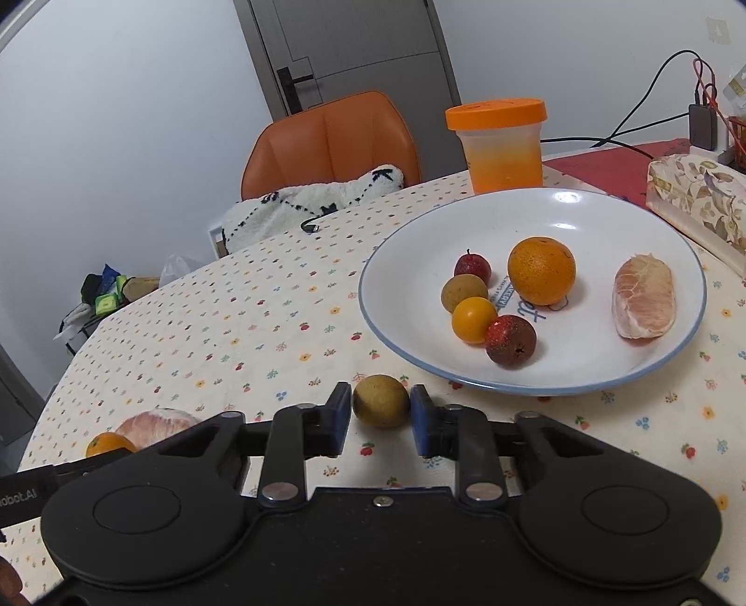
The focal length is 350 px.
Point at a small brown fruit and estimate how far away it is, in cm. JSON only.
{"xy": [380, 404], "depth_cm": 13.4}
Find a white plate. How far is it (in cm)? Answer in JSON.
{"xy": [466, 380], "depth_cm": 12.1}
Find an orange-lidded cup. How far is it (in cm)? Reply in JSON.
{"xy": [501, 149], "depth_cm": 28.0}
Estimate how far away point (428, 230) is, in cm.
24.9
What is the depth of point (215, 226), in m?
1.506
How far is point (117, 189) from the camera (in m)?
1.262
